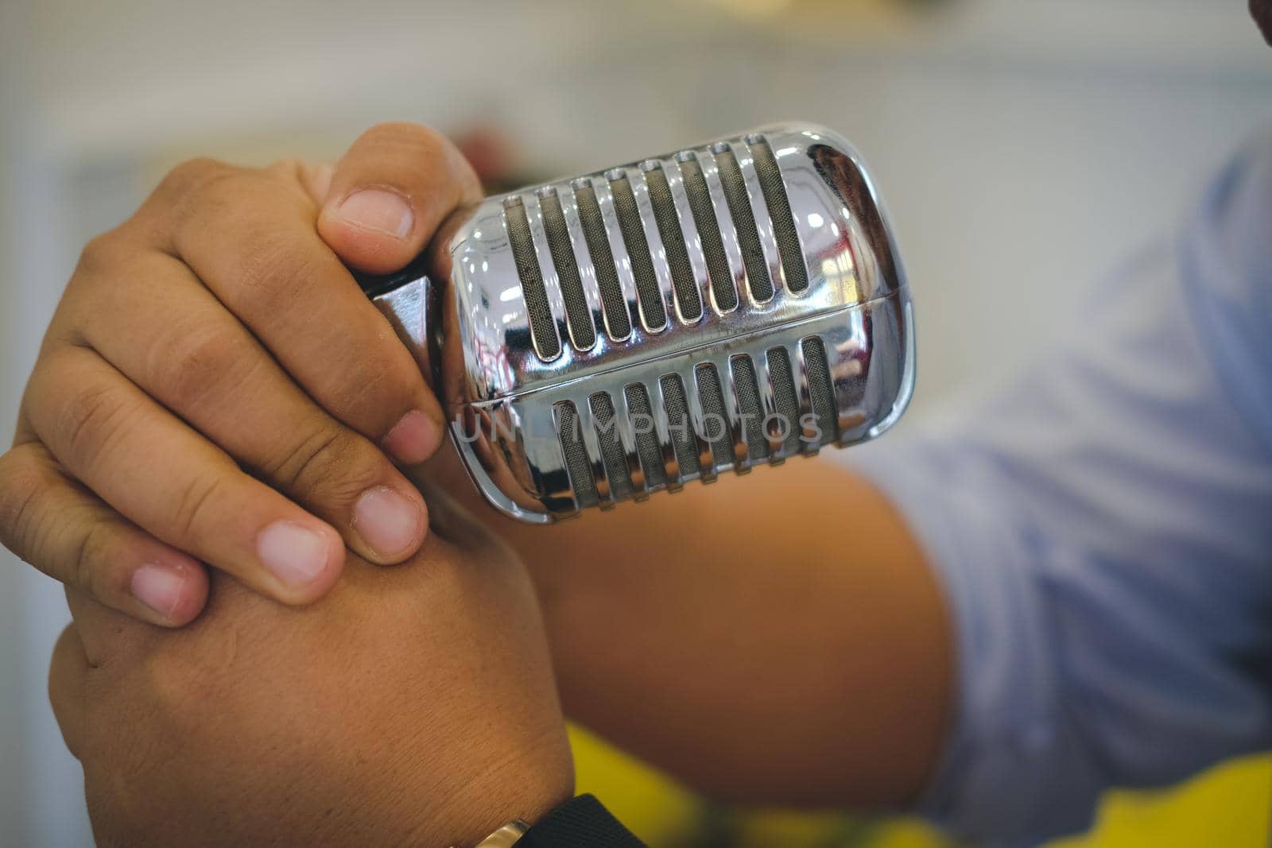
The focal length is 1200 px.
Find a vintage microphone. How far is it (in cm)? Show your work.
Pixel: (661, 322)
Opposite edges: (425, 371), (902, 272)
Size in pixels = √((902 − 425)² + (371 − 272)²) = 487 px
Real size ≈ 10.5 cm
Distance = focal length × real size ÷ size in pixels = 1200 × 10.5 ÷ 487 = 25.9 cm
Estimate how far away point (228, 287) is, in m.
0.28
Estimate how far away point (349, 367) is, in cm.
26.9
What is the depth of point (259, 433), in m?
0.27
